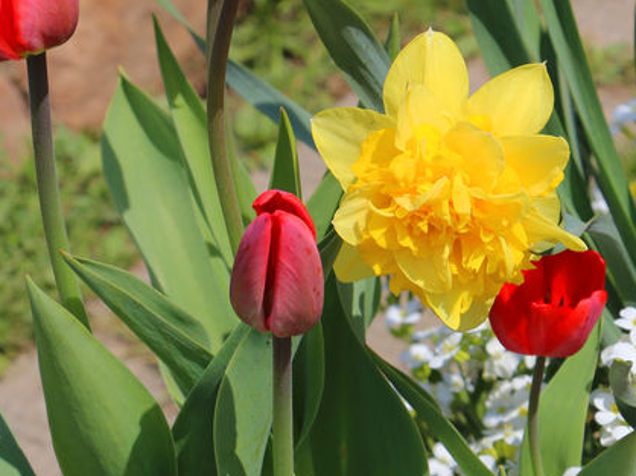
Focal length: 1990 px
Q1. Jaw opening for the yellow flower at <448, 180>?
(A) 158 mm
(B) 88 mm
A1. (B)

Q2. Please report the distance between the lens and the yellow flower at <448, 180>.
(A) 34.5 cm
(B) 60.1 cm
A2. (B)

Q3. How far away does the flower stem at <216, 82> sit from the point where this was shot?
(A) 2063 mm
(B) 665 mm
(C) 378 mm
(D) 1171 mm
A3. (B)

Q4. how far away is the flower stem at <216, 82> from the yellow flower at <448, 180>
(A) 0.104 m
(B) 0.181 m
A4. (A)

